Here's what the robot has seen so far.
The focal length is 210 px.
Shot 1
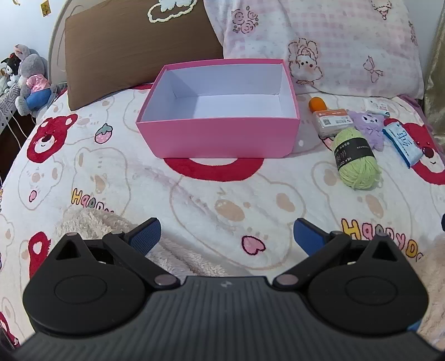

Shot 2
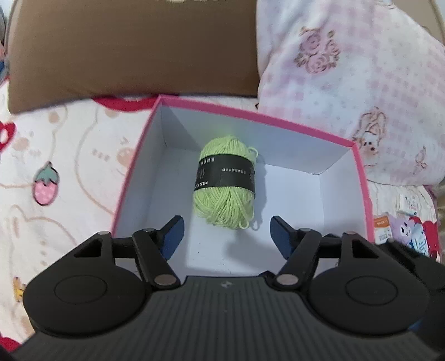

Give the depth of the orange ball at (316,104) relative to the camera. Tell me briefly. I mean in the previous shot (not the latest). Around 17.1 inches.
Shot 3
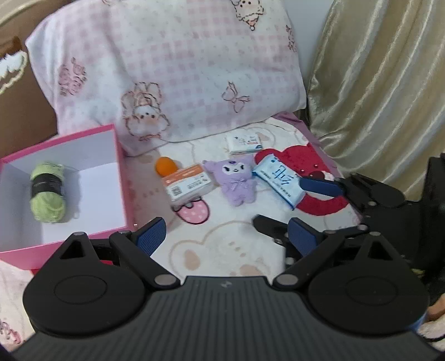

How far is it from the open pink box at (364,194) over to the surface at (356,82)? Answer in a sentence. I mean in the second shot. It's about 7.0 inches.
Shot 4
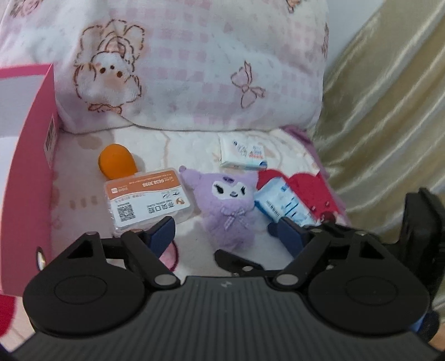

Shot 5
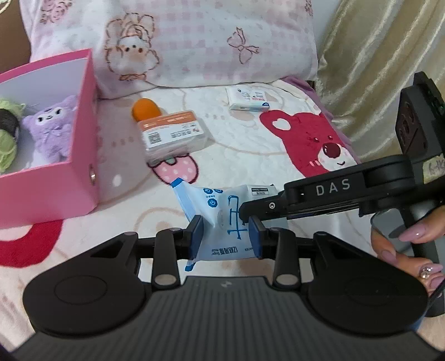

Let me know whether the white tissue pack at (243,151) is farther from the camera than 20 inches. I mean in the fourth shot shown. No
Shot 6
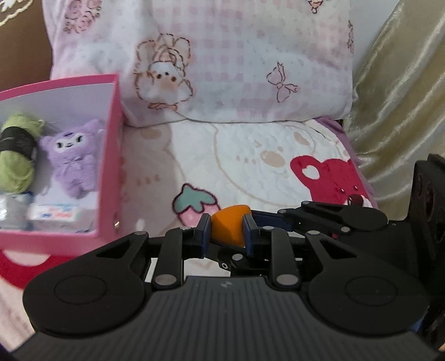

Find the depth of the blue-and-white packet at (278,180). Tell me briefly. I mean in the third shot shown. 17.0 inches or so.
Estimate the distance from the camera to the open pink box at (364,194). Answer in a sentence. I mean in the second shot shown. That's 9.1 inches.
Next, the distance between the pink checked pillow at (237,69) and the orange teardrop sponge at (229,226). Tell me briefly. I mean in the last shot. About 10.6 inches.
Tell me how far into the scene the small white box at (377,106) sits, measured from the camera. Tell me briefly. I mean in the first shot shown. Looks like 16.9 inches.
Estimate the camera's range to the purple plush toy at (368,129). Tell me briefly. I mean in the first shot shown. About 15.0 inches.
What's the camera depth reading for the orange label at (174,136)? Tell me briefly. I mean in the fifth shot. Roughly 10.5 inches from the viewpoint.
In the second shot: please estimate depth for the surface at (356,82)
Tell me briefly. Close to 10.2 inches.
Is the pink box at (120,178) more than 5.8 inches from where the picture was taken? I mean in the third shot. Yes
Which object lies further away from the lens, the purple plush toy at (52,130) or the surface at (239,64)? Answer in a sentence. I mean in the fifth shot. The surface at (239,64) is the farther one.
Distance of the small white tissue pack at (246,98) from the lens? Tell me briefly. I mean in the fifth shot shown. Approximately 14.6 inches.
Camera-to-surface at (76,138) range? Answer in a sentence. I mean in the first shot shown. It's 19.7 inches away.
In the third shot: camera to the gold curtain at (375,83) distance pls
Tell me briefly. 22.7 inches from the camera.
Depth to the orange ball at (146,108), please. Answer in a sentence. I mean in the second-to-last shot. It's about 11.0 inches away.
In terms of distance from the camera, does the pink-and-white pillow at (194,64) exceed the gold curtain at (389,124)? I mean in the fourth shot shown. No
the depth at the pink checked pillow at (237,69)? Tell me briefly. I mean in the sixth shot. 12.6 inches or so.
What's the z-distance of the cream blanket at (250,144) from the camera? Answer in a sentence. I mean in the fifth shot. That's 13.1 inches.
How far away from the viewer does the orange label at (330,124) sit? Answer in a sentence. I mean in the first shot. Its depth is about 15.8 inches.
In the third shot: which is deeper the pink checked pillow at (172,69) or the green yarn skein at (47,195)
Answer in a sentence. The more distant is the pink checked pillow.
